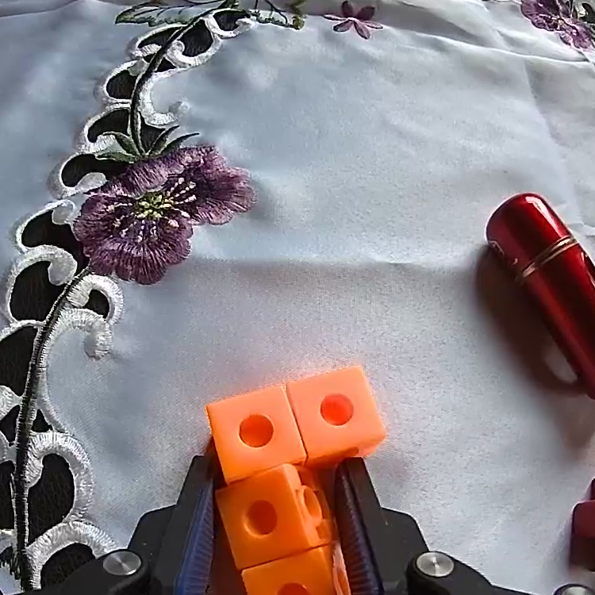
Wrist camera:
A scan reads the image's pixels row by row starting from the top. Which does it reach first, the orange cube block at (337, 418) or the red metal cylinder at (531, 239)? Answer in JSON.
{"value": "the red metal cylinder"}
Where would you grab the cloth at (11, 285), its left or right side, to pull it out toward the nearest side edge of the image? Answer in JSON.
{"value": "left"}
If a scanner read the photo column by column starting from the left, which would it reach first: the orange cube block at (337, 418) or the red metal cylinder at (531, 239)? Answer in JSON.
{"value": "the orange cube block"}
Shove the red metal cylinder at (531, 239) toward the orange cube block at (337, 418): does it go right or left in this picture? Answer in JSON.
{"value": "left"}
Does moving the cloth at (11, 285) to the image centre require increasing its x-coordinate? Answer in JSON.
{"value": "yes"}
